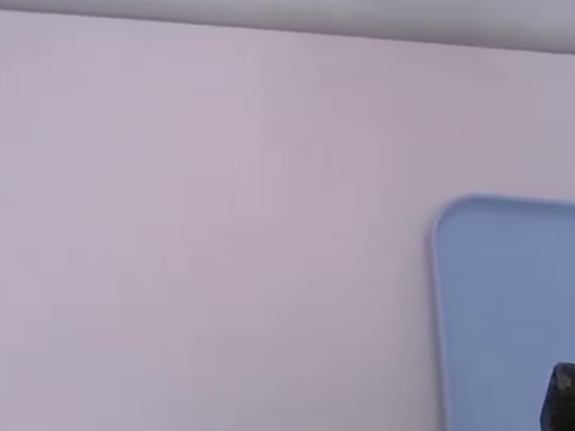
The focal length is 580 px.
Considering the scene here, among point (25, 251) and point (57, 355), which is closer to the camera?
point (57, 355)

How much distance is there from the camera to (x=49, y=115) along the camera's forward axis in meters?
0.384

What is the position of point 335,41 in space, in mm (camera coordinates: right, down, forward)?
(36, -133, 438)

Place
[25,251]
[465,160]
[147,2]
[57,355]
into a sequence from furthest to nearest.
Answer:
[147,2] → [465,160] → [25,251] → [57,355]

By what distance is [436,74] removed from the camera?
0.433 metres

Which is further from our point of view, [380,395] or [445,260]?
[445,260]

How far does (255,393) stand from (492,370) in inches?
5.29

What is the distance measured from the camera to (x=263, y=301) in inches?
13.40

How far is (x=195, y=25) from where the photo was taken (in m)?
0.432

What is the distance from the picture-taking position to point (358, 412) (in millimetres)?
318

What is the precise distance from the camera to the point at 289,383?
1.054 feet

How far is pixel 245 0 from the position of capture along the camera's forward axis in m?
0.438

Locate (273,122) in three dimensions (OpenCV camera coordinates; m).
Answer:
(-0.010, -0.065, 0.398)

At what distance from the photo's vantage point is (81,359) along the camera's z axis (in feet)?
1.034

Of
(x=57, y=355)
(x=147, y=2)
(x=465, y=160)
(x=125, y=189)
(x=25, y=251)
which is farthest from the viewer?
(x=147, y=2)

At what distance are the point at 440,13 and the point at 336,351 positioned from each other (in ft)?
0.905

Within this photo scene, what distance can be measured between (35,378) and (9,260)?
0.074 metres

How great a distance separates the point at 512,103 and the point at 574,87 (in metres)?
0.055

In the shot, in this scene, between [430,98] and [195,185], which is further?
[430,98]

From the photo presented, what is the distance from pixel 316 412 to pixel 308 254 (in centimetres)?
9.2

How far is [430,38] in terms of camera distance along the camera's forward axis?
1.538ft

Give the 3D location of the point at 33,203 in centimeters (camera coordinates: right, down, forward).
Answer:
(-16.0, -0.8, 35.3)

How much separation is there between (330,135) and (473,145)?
100 mm
